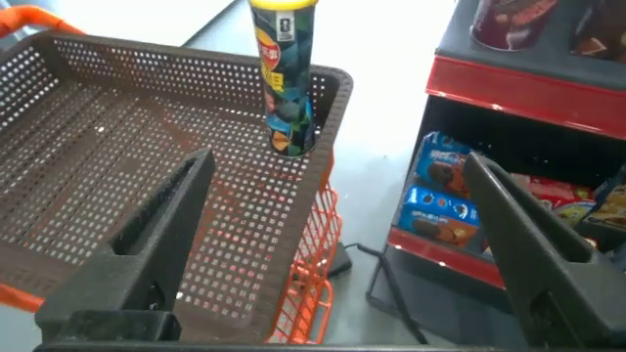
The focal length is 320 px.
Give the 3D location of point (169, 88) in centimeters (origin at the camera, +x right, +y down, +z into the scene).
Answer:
(-23.0, -14.9, 50.7)

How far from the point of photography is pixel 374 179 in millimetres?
1396

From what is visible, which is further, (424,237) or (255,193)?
(424,237)

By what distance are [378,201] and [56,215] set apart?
3.636 feet

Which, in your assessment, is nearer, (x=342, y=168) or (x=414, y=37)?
(x=342, y=168)

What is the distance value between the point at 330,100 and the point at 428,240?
368 mm

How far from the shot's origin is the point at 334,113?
36.9 centimetres

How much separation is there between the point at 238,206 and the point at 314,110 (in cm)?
17.0

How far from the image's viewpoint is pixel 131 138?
46.6 cm

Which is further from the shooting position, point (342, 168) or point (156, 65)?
point (342, 168)

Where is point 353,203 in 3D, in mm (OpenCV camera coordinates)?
(169, 93, 1333)

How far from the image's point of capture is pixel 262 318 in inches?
9.89

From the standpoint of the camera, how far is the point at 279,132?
0.386 meters

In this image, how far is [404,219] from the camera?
62.4 cm

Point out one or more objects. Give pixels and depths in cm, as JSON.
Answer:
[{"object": "cart basket", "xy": [116, 147], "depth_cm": 45.8}]

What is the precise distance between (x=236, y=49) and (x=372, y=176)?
1.243m

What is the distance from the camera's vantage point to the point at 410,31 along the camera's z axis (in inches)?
77.88

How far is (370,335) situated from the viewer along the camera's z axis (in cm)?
100.5
